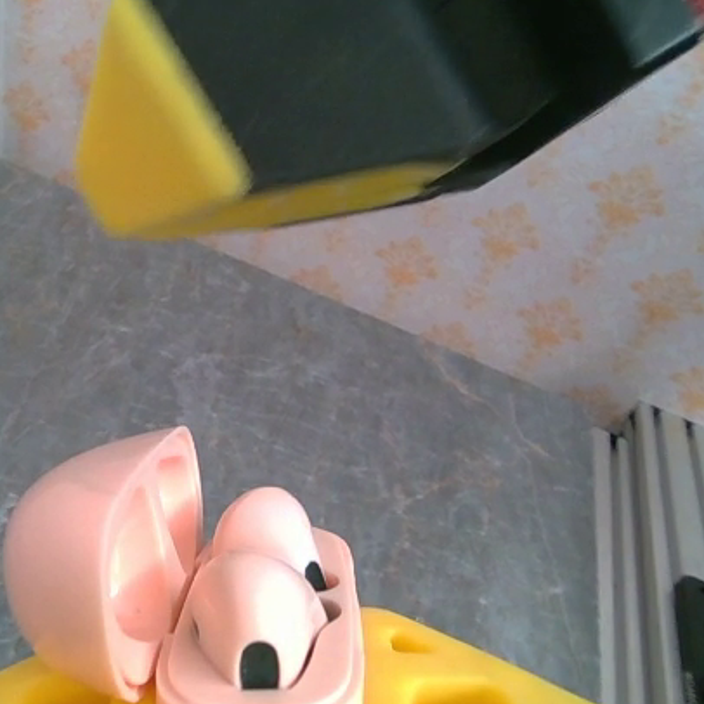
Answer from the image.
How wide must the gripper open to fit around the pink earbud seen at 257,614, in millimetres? Roughly 12 mm
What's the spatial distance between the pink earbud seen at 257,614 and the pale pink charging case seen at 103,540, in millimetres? Roughly 15 mm
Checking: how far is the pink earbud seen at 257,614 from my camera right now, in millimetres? Roughly 60 mm
